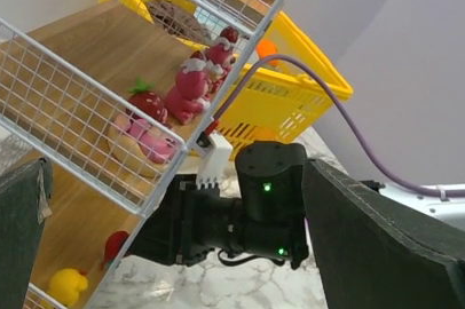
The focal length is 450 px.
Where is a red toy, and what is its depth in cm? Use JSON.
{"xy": [187, 102], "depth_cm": 43.7}
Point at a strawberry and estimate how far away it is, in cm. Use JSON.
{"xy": [143, 97], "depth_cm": 35.5}
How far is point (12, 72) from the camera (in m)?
0.376
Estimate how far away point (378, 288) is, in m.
0.089
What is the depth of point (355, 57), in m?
1.226
